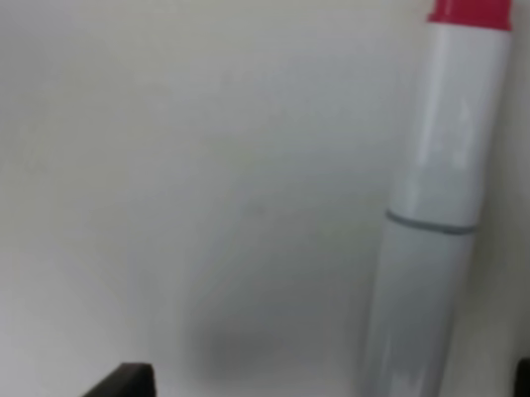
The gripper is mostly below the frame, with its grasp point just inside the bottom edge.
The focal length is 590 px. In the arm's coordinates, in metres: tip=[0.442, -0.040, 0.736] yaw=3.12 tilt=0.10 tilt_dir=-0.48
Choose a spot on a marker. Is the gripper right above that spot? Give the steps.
Marker: at (426, 297)
Spot straight below the gripper: (343, 355)
Gap right in the image ≈ 0.017 m
Gap up in the image ≈ 0.018 m
Image right, in the arm's axes = (cos(yaw), sin(yaw)) = (cos(3.12), sin(3.12)) = (-1.000, 0.022)
Image up, in the arm's axes = (-sin(yaw), cos(yaw)) = (-0.022, -1.000)
Move = gap right × image right + gap up × image up = 0.017 × (-1.000, 0.022) + 0.018 × (-0.022, -1.000) = (-0.017, -0.018) m
Goal = tip + move = (0.442, -0.040) + (-0.017, -0.018) = (0.425, -0.058) m
Length of the move = √((-0.017)² + (-0.018)²) = 0.025 m
Lined up (within 0.02 m)? 0.025 ≥ 0.02, so no
